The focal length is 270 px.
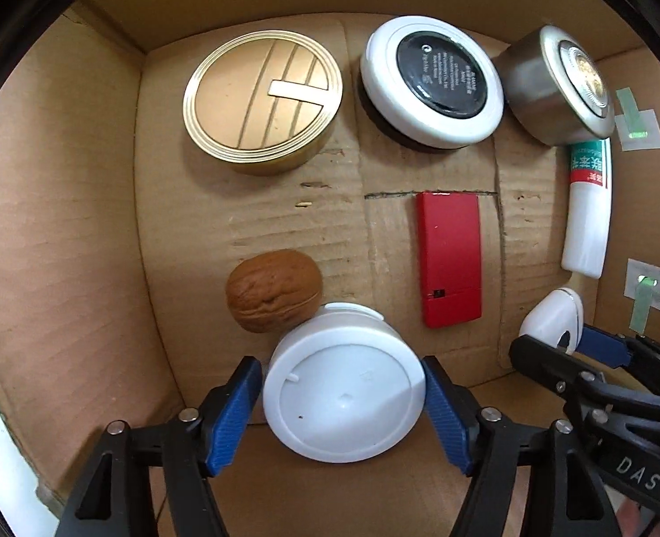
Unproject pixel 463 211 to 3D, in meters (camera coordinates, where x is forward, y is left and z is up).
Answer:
(0.123, -0.066, 0.029)

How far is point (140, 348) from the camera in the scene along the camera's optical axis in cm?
11.9

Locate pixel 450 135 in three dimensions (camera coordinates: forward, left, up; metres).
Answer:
(0.099, -0.051, 0.058)

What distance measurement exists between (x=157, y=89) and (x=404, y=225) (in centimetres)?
15.1

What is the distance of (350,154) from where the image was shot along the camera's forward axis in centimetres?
11.7

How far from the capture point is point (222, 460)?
0.060m

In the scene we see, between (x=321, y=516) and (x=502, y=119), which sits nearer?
(x=321, y=516)

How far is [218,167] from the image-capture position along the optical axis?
0.113 meters

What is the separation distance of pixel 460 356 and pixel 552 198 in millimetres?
118

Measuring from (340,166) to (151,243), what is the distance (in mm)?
99

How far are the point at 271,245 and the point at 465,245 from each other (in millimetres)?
95

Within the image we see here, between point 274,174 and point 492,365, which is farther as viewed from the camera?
point 492,365

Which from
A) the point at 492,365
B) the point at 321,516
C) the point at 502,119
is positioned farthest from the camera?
the point at 492,365

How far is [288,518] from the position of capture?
0.250ft

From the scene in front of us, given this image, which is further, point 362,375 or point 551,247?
point 551,247

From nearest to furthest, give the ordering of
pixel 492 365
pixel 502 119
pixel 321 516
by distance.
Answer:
pixel 321 516 < pixel 502 119 < pixel 492 365

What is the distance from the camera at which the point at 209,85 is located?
7.9 centimetres

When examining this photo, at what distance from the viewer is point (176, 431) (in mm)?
60

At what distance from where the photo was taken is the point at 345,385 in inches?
3.65

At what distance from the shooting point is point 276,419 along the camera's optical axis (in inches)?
3.63

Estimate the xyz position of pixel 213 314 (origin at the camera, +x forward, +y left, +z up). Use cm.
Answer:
(12.3, 5.7, -2.2)

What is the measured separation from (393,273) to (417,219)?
0.029 m
